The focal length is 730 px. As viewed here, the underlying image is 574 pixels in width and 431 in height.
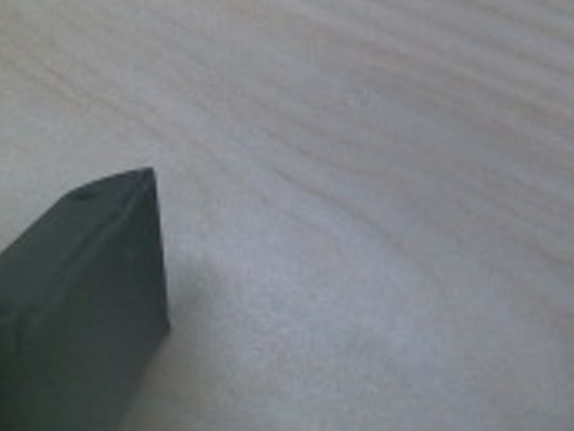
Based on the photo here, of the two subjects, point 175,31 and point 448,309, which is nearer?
point 448,309

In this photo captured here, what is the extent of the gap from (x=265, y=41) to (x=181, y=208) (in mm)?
34

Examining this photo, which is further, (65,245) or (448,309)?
(448,309)

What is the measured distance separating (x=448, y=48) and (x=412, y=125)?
0.057 ft

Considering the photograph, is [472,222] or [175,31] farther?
[175,31]

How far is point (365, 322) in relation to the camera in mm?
103

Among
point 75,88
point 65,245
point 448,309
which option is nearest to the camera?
point 65,245

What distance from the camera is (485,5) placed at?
0.126m

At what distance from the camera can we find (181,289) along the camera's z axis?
0.108m

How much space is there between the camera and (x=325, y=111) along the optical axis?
0.119 metres

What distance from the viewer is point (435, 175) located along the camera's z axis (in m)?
0.112

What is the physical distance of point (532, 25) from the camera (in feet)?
0.404

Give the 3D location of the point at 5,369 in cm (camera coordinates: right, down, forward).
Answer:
(-2.3, 1.3, 6.4)

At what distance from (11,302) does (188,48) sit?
0.236ft

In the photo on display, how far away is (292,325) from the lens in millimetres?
104

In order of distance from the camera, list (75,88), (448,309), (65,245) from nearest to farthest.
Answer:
(65,245) < (448,309) < (75,88)

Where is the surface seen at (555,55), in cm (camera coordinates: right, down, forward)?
(4.7, -2.8, 12.0)

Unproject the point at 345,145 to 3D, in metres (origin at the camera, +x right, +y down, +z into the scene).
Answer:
(0.010, -0.011, 0.116)

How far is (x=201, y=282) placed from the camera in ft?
0.357

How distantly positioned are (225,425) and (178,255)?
0.026 meters

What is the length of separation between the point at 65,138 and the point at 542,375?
0.083m

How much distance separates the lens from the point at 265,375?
102 millimetres
